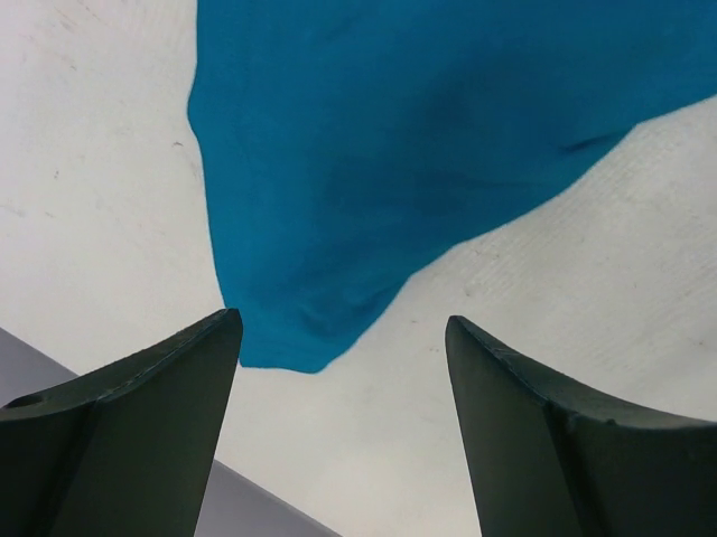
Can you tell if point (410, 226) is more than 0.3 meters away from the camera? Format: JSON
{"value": false}
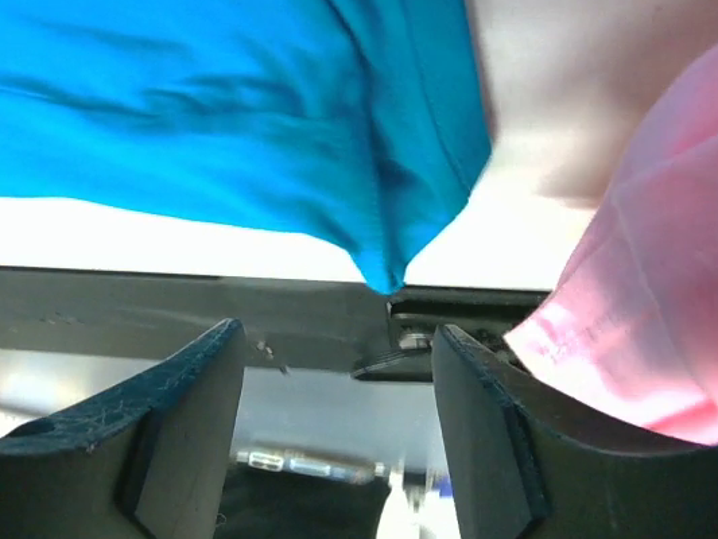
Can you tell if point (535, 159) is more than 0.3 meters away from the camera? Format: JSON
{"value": false}
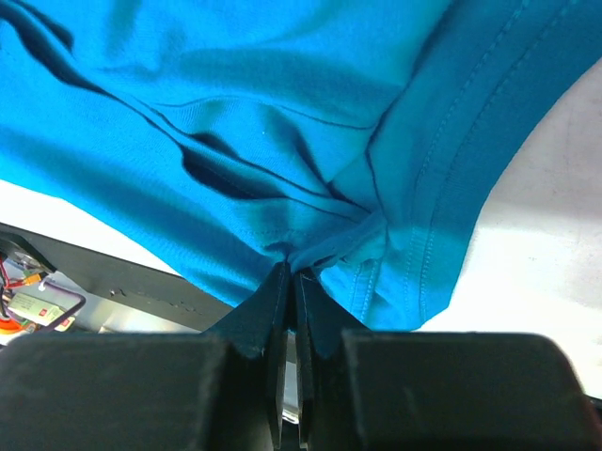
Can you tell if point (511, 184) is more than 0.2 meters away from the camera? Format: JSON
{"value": false}
